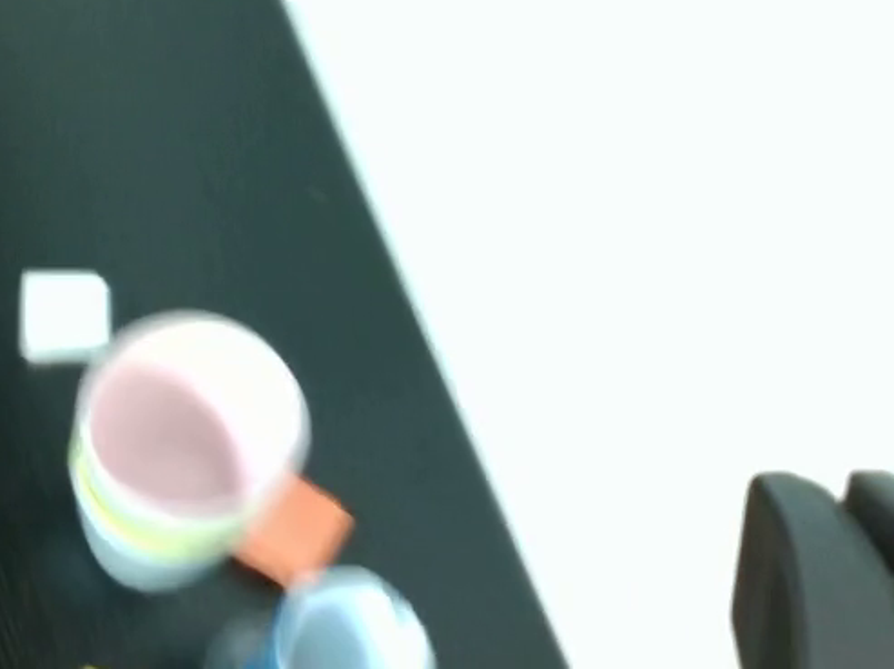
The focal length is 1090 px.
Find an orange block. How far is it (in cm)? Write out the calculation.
Location: (296, 541)
Opposite edges: (270, 577), (326, 493)
Size in the image = sqrt((326 - 270)^2 + (577 - 493)^2) = 101 px
Actual size ≈ 4.7 cm
Distance from the camera = focal length * actual size / size in the image = 1090 * 4.7 / 101 = 50.7 cm
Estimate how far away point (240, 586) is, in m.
0.519
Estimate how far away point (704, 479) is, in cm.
57.7
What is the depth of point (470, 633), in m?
0.553
